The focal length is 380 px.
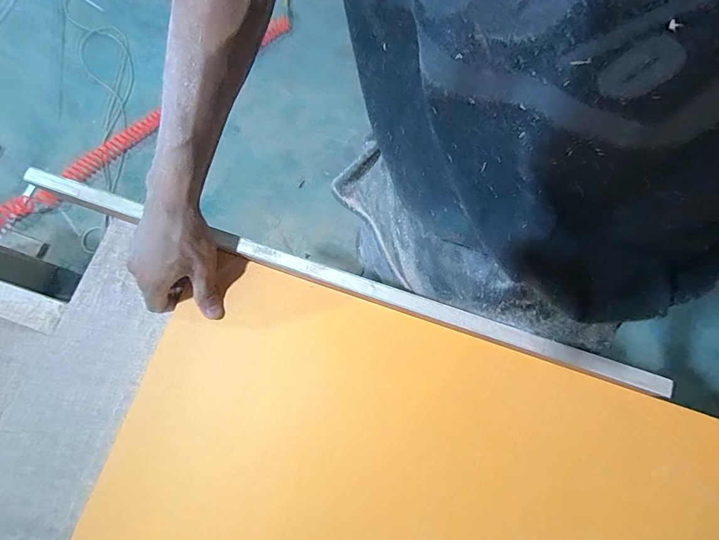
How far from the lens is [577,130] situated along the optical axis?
21.8 cm

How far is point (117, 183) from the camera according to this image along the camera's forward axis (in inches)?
53.95

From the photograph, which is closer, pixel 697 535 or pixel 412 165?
pixel 412 165

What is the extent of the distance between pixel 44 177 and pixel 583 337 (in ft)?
1.98

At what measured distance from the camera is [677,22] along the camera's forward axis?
0.15 m

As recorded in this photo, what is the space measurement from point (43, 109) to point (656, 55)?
6.068 feet

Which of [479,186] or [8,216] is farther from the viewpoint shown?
[8,216]

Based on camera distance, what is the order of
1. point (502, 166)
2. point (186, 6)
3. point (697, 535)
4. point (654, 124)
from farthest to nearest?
point (697, 535), point (186, 6), point (502, 166), point (654, 124)

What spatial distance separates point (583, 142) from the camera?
0.22 m

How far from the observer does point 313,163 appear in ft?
4.66

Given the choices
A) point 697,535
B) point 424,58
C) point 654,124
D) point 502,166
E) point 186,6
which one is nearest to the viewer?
point 654,124

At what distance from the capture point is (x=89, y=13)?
154.1 centimetres

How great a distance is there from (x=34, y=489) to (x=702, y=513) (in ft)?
2.33

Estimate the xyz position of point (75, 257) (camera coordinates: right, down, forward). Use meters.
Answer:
(-0.934, -0.040, 1.261)

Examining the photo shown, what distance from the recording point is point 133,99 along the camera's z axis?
56.70 inches

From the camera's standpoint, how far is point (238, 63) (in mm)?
340

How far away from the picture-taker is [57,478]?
0.40m

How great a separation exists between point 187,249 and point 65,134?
1.41 metres

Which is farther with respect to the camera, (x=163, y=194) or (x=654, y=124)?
(x=163, y=194)

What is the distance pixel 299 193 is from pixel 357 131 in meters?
0.35

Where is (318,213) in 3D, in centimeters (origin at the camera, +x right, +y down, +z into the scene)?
(-14.5, -20.3, 136.4)

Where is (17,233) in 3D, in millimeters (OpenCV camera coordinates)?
(-1157, -122, 1300)

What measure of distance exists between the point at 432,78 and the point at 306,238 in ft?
3.63
